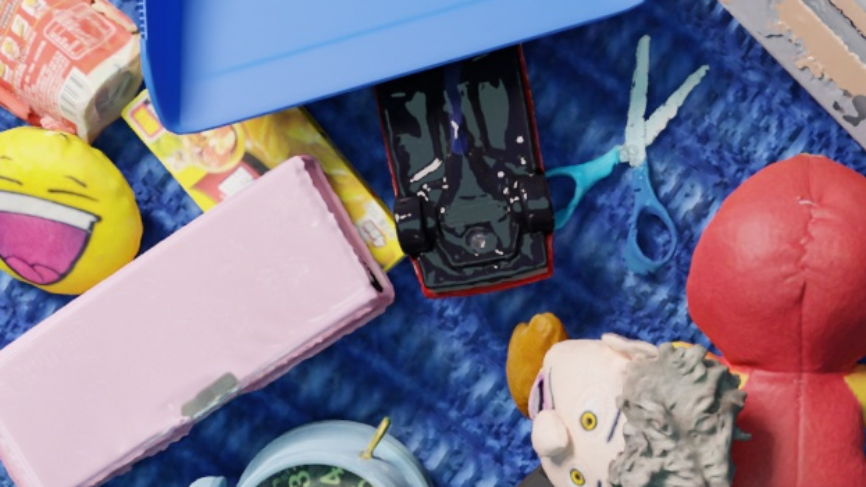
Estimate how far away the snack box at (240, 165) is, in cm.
68.6
